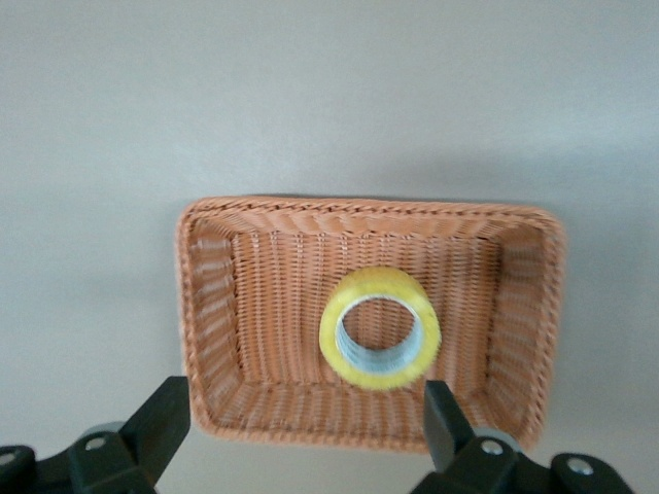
distance the brown basket @ (264,259) to the tape @ (389,367) - 17 cm
the brown basket camera depth - 42 cm
the tape depth - 39 cm
the brown basket length estimate - 34 cm
estimated width of the tape - 11 cm
